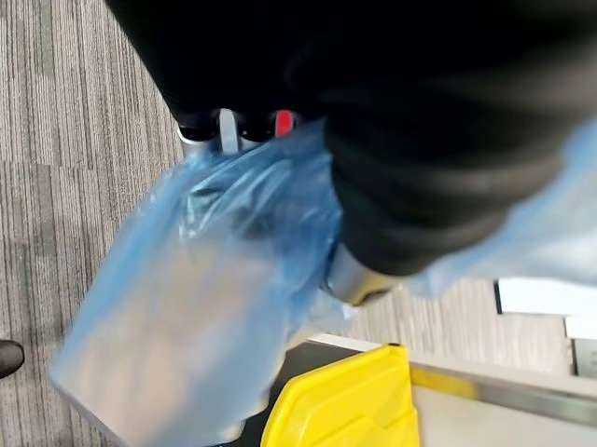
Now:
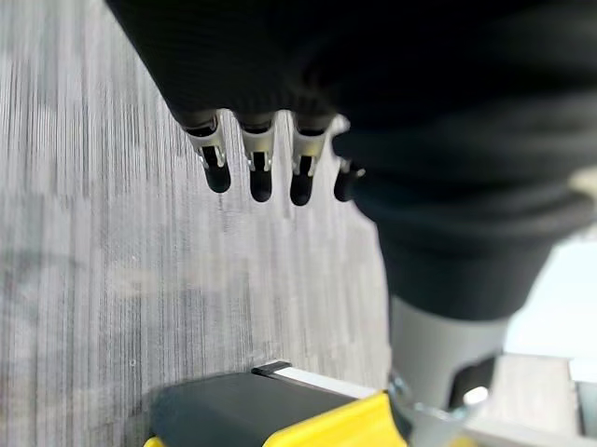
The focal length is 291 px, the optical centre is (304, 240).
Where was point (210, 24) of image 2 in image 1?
on the gripper
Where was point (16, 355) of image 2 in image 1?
[43, 307]
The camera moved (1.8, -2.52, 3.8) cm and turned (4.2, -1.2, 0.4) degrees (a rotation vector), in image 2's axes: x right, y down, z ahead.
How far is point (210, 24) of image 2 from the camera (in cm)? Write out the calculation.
In image 1: it moves with the camera, so can't triangulate
Depth ≈ 5.1 cm
